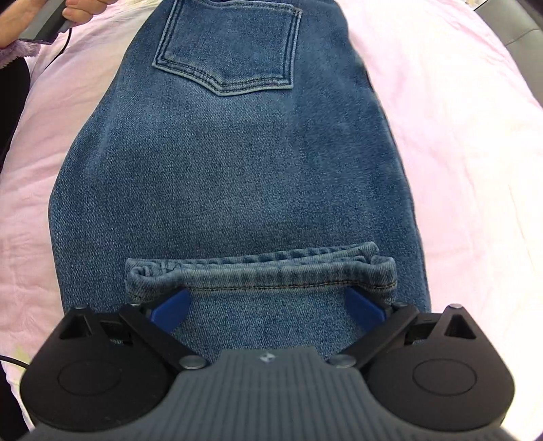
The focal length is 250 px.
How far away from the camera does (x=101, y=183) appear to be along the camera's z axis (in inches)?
5.70

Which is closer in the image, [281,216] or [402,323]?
[402,323]

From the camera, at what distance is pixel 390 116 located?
192mm

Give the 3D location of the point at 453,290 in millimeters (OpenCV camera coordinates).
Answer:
(142, 48, 147)

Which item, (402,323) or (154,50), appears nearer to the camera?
(402,323)

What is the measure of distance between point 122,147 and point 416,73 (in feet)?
1.060

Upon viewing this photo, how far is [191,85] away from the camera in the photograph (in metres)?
0.176

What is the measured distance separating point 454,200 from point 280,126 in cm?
15.9

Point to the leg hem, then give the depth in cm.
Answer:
[261, 271], 12.6 cm

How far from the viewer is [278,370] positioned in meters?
0.053

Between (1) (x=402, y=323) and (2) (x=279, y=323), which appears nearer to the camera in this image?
(1) (x=402, y=323)

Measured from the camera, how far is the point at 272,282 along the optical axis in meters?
0.127

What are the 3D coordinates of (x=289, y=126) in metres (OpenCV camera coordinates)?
(0.017, -0.074, 0.174)

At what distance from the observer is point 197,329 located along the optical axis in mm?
121

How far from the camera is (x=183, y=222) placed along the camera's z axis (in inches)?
5.79

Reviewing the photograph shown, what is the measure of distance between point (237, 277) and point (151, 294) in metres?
0.046

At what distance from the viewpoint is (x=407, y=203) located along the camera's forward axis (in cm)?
16.4

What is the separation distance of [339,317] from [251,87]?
7.07 inches
